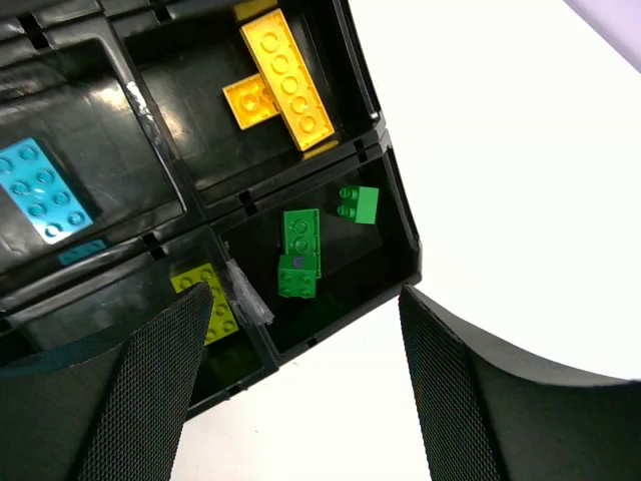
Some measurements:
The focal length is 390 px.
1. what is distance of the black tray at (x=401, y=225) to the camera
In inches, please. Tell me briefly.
13.9 in, roughly.
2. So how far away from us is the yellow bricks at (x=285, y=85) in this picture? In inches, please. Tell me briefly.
The camera is 11.4 in from the yellow bricks at (x=285, y=85).
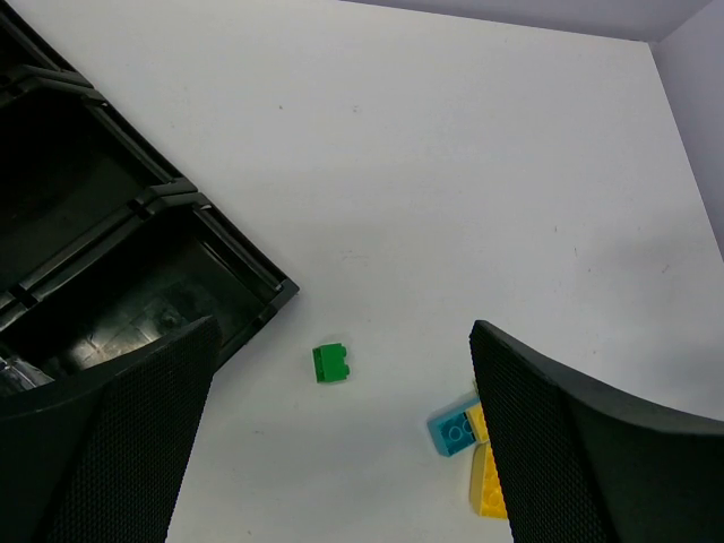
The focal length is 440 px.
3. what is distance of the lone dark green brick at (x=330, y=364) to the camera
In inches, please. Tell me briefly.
14.7 in, roughly.
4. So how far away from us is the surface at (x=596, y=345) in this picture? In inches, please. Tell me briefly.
The camera is 19.9 in from the surface at (x=596, y=345).
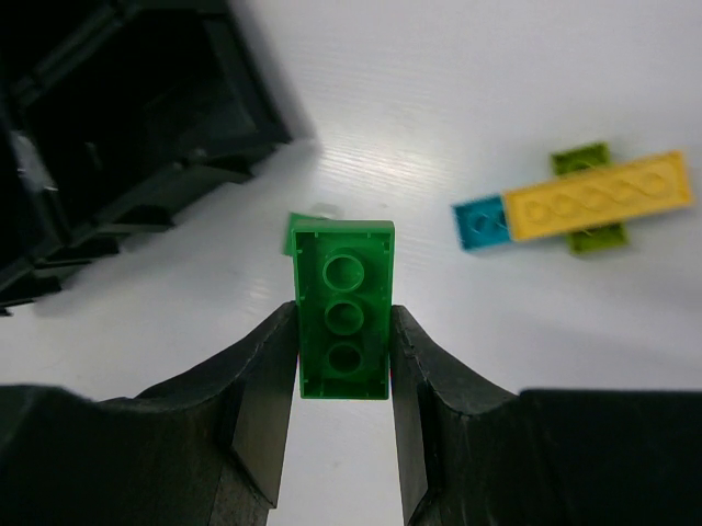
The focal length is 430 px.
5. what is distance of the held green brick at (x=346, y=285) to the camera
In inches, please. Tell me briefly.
5.5 in, roughly.
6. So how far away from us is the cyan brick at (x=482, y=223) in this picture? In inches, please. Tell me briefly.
The camera is 10.9 in from the cyan brick at (x=482, y=223).
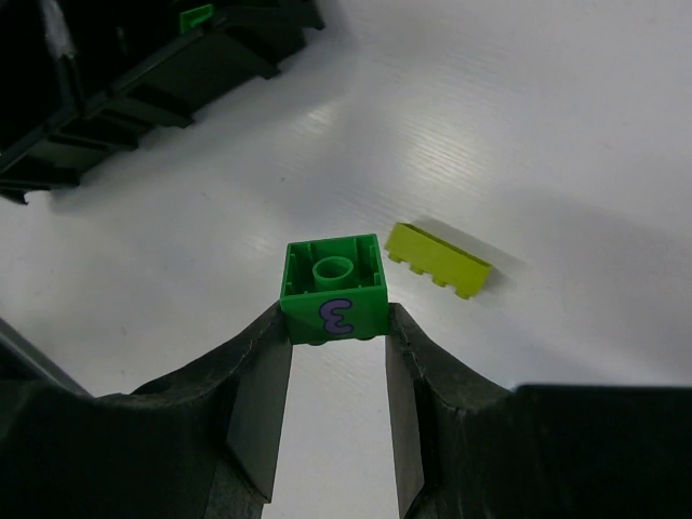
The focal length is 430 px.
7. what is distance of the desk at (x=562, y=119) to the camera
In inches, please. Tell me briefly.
10.0 in, roughly.
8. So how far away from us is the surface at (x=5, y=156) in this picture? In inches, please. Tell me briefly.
The camera is 12.9 in from the surface at (x=5, y=156).
